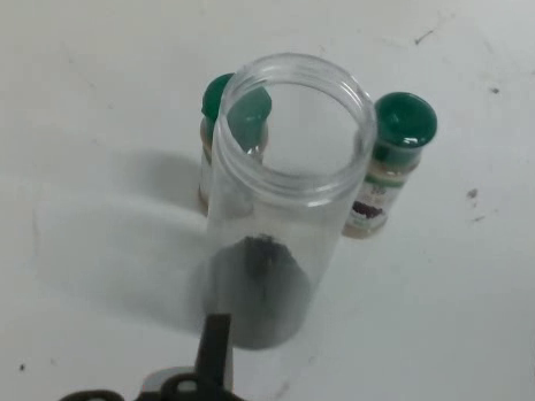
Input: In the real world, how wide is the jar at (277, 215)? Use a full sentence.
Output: A grasp on the jar at (277, 215) requires a jaw opening of about 5.8 cm.
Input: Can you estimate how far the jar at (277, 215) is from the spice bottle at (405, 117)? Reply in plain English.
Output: Straight-line distance, the spice bottle at (405, 117) to the jar at (277, 215): 13.2 cm.
